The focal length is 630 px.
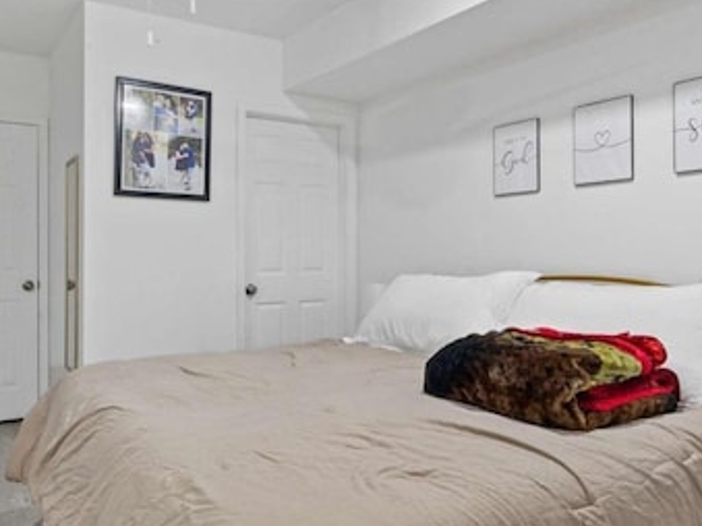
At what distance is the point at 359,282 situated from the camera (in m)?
4.22

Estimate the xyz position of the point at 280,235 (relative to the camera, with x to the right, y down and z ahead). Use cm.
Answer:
(-45, -18, 393)

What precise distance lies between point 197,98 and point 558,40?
1922mm

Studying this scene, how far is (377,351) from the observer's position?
287 cm

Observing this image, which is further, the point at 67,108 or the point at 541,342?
the point at 67,108

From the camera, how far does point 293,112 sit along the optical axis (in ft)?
12.9

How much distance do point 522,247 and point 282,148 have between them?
5.43 ft

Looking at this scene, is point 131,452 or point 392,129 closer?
point 131,452

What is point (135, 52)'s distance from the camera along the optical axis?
330 centimetres

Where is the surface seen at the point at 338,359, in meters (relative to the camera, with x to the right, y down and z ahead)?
(-0.06, 0.40, 2.63)

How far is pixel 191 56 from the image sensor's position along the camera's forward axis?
3510mm

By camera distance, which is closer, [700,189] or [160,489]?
[160,489]

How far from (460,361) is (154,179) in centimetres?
215

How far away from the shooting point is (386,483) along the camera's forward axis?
3.99 feet

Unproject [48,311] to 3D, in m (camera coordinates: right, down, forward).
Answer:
(-2.05, 0.33, 4.17)

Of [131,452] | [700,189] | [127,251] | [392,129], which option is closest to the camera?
[131,452]

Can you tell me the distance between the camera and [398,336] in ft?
9.58

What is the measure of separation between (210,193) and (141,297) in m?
0.71

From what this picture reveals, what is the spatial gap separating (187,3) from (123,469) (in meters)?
2.57

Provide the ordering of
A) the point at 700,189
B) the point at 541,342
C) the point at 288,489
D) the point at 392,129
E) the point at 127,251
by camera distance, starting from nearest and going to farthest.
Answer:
the point at 288,489, the point at 541,342, the point at 700,189, the point at 127,251, the point at 392,129

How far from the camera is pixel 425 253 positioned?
3.65 meters

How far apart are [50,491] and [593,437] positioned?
1503mm

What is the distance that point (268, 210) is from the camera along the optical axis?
3.88 metres
